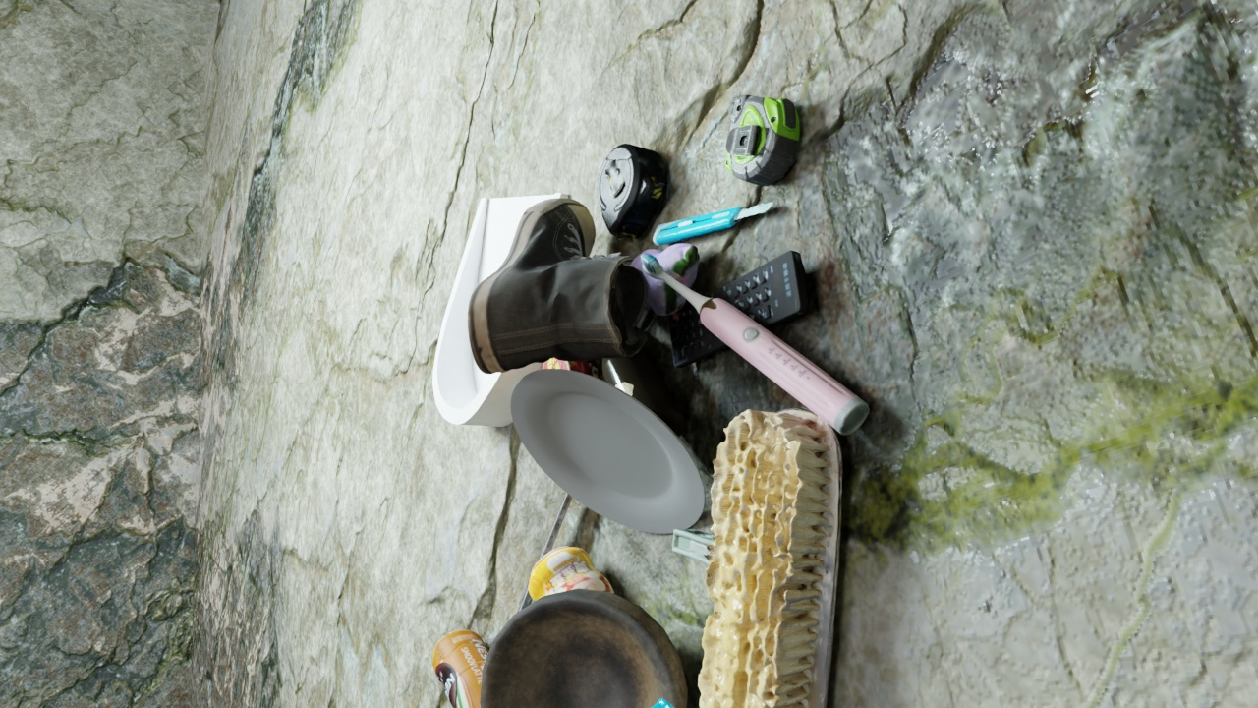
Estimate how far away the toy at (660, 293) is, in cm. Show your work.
Edges: (666, 246), (666, 316)
True size ~ 5.9 cm
Size in the image = 316 - 246 = 70 px
Focal length ~ 900 px
Depth = focal length * true size / size in the image = 900 * 5.9 / 70 = 75.9 cm
